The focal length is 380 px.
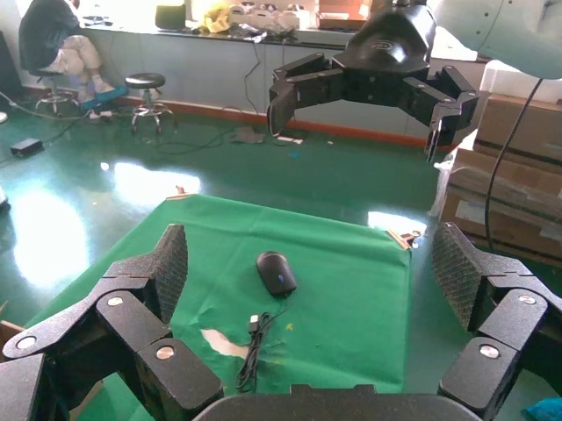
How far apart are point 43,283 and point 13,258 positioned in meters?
0.328

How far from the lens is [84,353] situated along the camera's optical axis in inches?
3.84

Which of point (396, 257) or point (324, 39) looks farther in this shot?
point (324, 39)

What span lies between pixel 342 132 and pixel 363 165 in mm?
667

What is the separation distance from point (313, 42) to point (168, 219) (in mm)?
2954

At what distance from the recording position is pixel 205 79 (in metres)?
3.778

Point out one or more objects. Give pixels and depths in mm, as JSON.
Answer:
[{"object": "mouse", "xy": [276, 273], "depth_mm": 708}]

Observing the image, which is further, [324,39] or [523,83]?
[324,39]

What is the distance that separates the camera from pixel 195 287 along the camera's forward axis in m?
0.714

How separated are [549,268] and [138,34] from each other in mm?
3856

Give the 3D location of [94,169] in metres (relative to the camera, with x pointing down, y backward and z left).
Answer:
(-0.320, -3.019, 1.465)

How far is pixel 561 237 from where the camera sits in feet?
6.081

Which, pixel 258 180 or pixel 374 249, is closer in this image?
pixel 374 249

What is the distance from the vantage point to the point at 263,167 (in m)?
3.104

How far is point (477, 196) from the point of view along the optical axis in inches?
77.95

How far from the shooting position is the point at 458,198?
2039 mm

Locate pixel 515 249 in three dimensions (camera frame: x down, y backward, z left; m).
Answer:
(0.209, -2.005, -1.255)

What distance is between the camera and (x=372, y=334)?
62.9 centimetres
